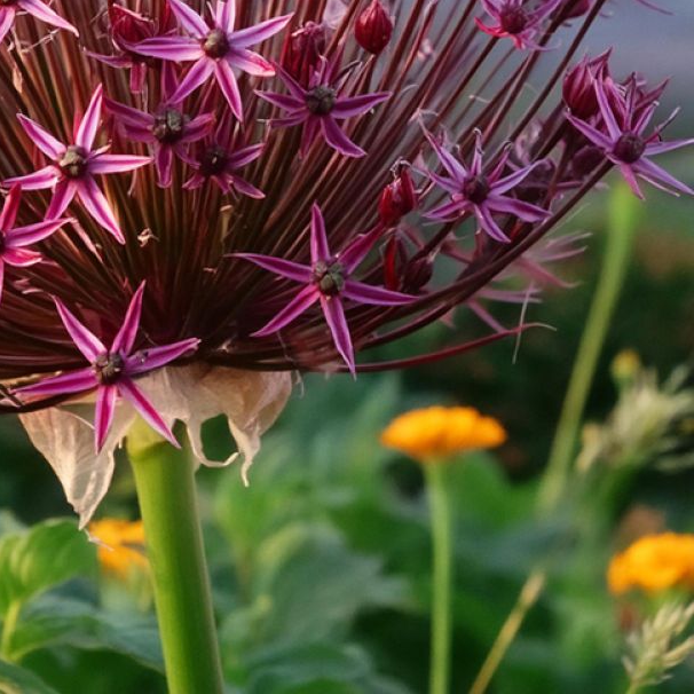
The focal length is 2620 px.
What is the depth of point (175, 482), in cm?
39.2
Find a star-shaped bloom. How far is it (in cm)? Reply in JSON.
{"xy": [111, 369], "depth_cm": 36.2}
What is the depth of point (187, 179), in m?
0.376
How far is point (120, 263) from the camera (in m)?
0.379
